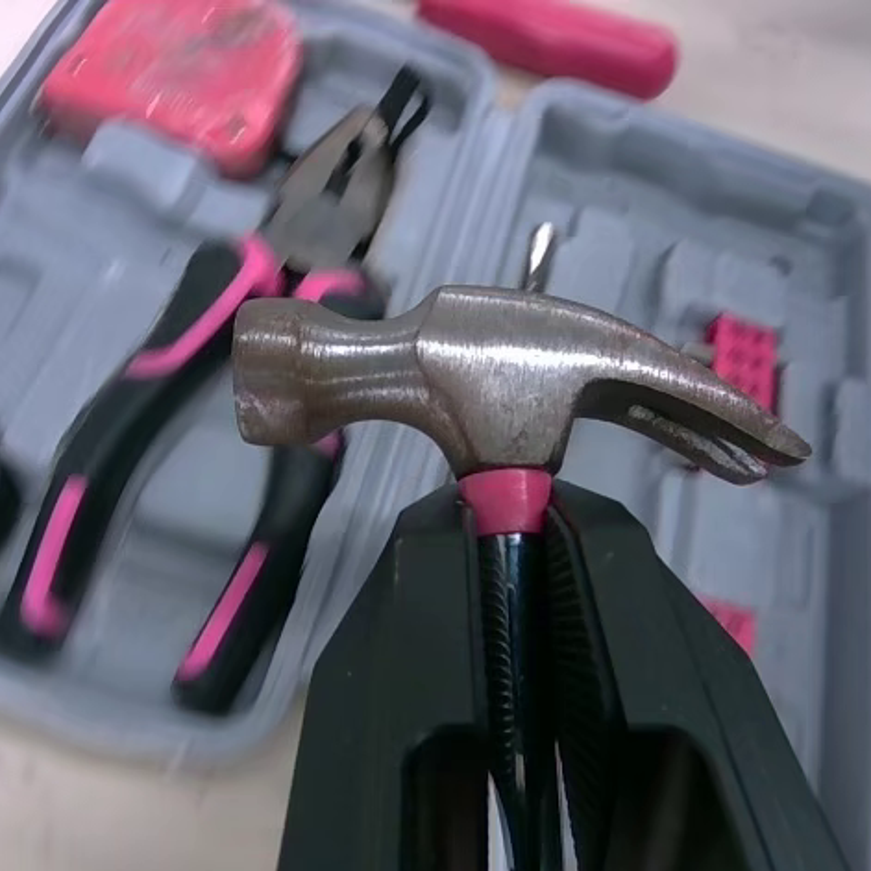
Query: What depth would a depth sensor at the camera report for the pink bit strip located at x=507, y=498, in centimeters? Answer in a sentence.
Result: Its depth is about 9.2 centimetres.
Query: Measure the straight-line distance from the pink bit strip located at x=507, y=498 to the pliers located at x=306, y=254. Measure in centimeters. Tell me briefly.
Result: ~11.9 centimetres
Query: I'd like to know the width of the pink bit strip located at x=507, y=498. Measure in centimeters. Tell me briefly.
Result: Best guess: 1.0 centimetres.
